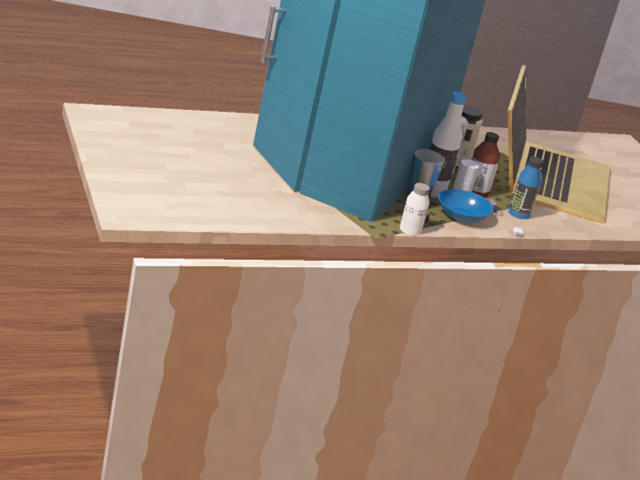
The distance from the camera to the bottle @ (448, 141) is 263 cm.
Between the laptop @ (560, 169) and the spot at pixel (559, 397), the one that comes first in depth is the spot at pixel (559, 397).
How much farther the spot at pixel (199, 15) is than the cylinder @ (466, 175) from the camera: 321 cm.
